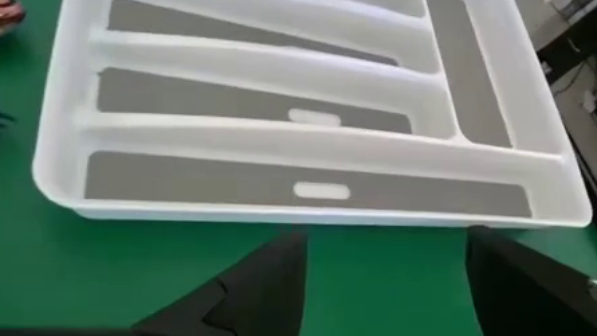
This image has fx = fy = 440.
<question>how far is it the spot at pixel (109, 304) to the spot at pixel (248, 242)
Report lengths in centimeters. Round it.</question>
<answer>It comes to 8 cm.</answer>
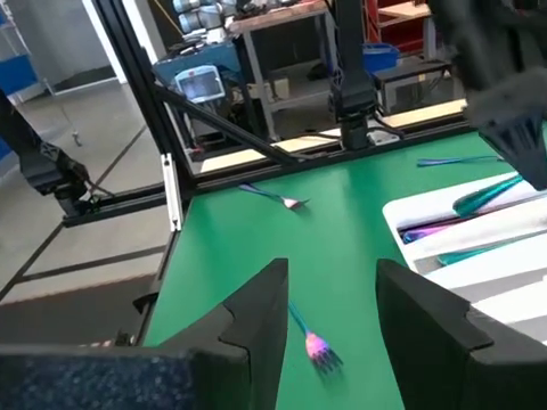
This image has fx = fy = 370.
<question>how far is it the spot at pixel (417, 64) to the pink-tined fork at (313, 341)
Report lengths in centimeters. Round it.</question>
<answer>It comes to 255 cm.</answer>
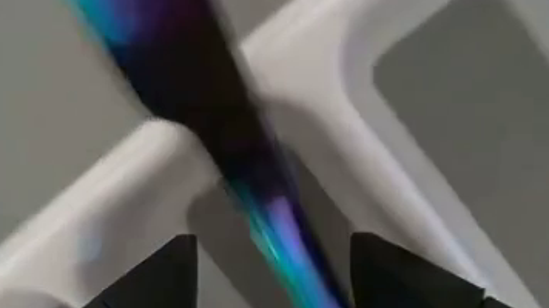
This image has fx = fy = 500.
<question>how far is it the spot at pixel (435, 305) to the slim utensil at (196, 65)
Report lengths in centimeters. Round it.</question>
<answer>It comes to 7 cm.</answer>
